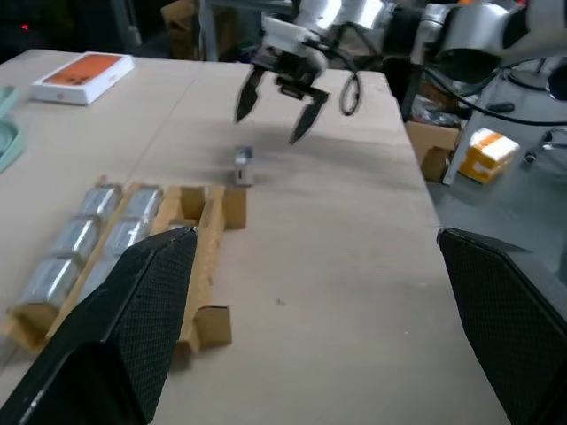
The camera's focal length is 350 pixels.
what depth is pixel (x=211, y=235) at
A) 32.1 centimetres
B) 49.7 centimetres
A
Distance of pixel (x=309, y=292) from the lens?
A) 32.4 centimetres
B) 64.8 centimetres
A
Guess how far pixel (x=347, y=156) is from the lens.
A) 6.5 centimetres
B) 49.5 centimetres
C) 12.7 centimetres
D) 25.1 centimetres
B
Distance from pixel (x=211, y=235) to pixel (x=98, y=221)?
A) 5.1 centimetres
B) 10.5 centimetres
B
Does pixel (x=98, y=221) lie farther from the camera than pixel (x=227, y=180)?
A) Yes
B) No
B
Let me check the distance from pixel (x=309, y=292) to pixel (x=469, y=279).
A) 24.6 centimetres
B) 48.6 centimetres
A
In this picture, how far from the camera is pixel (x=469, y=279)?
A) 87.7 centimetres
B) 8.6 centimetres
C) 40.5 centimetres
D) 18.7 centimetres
B
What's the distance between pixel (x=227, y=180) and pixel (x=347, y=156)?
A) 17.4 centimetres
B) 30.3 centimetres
A
